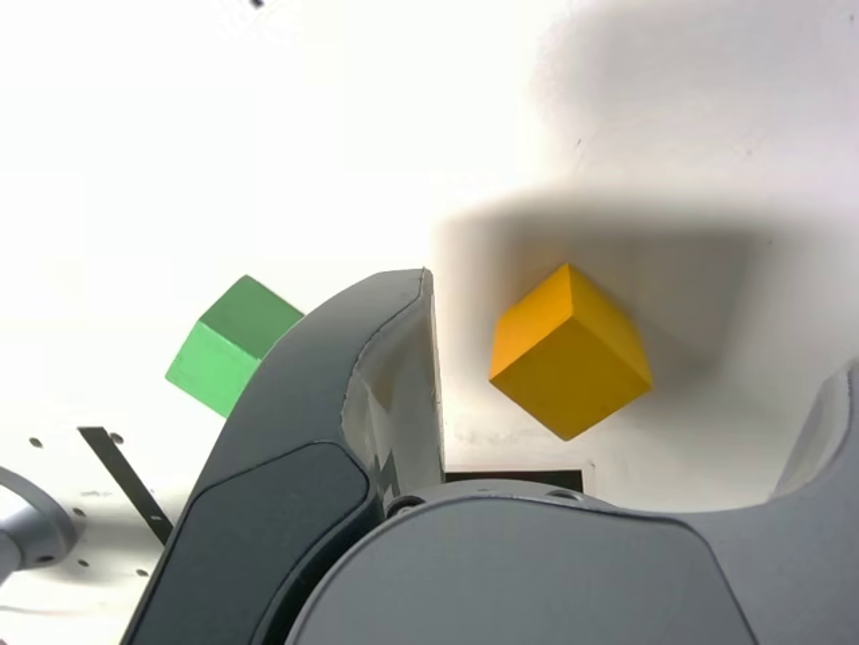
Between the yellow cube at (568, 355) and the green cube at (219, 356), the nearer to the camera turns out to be the yellow cube.
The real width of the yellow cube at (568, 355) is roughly 5.5 cm.
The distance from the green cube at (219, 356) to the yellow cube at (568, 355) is 13.2 cm.
